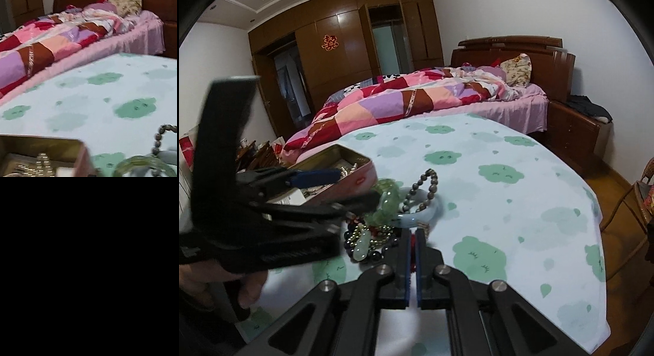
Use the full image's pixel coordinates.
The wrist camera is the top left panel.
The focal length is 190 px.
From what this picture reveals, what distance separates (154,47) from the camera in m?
1.45

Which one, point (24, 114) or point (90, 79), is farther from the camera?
point (90, 79)

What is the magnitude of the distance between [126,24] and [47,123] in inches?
47.66

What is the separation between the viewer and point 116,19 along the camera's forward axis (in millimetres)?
1295

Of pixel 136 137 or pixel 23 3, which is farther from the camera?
pixel 23 3

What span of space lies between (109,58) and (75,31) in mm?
843

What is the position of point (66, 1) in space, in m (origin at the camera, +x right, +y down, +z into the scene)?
(-0.410, -1.276, 2.505)

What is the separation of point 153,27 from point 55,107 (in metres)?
1.33

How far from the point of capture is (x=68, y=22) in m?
1.41

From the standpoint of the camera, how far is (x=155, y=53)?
1477mm

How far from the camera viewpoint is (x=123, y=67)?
1.293ft

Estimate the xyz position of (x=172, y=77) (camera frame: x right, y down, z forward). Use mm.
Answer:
(156, -25, 323)

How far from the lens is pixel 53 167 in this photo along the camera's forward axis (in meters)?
0.21

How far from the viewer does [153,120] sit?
24.2 centimetres

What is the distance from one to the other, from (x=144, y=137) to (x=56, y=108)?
16.8 centimetres

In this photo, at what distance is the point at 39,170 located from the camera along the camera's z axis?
0.689ft

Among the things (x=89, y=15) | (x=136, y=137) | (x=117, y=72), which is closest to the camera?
(x=136, y=137)

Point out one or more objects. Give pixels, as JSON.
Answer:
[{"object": "bead bracelet", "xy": [174, 154]}]
